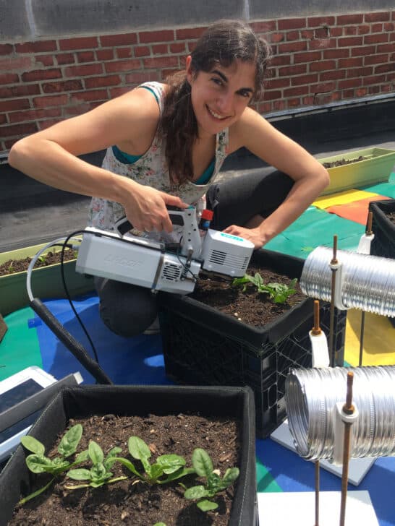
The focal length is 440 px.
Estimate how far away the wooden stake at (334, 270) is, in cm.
90.3
